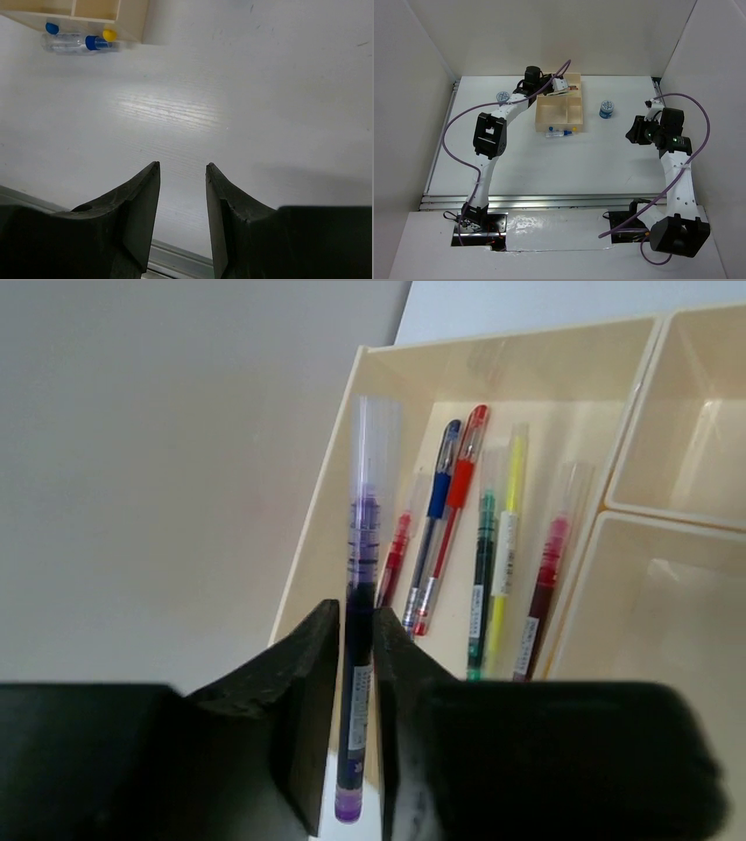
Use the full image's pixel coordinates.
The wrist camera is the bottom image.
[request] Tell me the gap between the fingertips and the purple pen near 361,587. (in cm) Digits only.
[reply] 1.8
